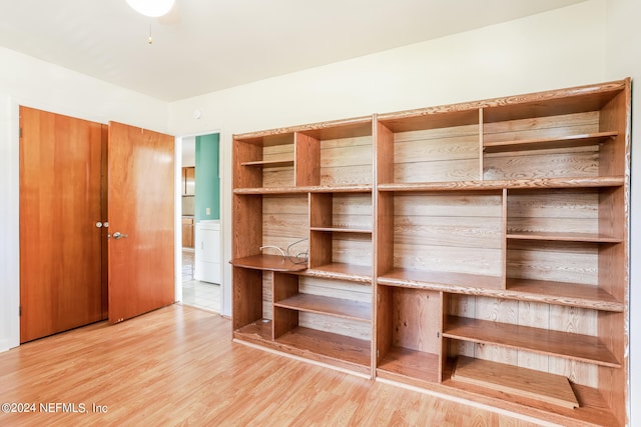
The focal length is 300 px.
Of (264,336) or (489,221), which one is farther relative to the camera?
(264,336)

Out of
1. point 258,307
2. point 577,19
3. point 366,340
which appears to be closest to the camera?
point 577,19

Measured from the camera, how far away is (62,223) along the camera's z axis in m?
2.95

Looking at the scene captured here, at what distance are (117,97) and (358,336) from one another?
3605mm

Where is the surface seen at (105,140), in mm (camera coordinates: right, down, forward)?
(-2337, -795, 3301)

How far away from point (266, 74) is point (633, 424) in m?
3.58

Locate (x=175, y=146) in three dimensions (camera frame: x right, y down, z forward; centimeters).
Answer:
(-185, -86, 388)

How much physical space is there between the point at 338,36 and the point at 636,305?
2475 mm

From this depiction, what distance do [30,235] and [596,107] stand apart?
4469mm

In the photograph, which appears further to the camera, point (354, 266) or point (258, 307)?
point (258, 307)

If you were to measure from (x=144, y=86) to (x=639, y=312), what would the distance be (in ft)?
14.5

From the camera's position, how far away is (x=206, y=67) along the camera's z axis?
2906 millimetres

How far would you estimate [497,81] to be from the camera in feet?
7.07

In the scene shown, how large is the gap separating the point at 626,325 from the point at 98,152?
446 cm

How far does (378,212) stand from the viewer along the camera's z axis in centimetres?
218

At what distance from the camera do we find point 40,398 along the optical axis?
6.40 feet

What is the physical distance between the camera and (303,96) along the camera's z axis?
2.93 m

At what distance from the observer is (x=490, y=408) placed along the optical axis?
6.10 ft

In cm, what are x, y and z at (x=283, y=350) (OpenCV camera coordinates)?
(-31, 116, 257)

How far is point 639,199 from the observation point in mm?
1475

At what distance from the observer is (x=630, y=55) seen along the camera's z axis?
1601 mm

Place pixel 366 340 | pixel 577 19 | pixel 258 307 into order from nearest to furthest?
pixel 577 19, pixel 366 340, pixel 258 307

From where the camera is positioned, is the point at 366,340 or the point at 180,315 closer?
the point at 366,340
